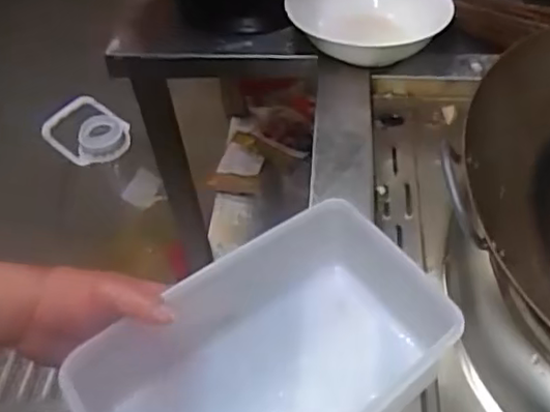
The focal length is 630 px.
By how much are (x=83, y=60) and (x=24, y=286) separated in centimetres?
183.5

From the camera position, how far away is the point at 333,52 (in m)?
0.787

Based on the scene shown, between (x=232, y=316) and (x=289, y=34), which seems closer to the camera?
(x=232, y=316)

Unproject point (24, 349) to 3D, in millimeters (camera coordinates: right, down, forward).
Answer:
(-167, 96, 500)

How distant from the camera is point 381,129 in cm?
83.3

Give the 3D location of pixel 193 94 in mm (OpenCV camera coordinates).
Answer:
(-225, -327, 1895)

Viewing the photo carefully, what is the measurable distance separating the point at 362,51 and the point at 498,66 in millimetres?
210

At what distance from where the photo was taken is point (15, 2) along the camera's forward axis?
7.095ft

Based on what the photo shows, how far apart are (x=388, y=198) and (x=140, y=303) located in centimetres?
37.1

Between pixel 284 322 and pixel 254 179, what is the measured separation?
0.959 m

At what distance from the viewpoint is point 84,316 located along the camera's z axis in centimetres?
49.1

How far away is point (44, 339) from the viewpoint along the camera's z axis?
0.496 metres

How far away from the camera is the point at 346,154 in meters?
0.748

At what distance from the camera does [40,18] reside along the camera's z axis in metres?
2.169

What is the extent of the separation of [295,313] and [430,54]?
0.455m

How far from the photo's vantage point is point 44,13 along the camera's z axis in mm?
2165

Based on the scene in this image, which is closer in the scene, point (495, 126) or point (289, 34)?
point (495, 126)

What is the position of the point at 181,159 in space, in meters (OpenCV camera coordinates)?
(-0.152, -0.084, 1.145)

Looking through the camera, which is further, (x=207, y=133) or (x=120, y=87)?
(x=120, y=87)

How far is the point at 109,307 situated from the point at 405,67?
1.720 feet

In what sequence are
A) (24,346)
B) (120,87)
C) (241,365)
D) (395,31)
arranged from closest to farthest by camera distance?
(24,346)
(241,365)
(395,31)
(120,87)

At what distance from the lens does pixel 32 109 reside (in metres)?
2.228

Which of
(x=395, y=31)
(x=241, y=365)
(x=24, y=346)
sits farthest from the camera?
(x=395, y=31)
